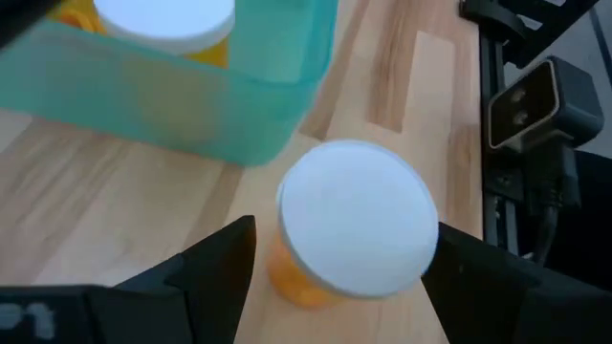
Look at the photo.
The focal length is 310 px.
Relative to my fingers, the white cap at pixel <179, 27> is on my left.
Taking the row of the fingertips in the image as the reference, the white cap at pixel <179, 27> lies above it.
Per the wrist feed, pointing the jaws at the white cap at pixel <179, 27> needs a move up.
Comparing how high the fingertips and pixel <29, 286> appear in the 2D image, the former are higher.
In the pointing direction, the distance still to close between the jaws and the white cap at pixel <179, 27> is 0.02 m.
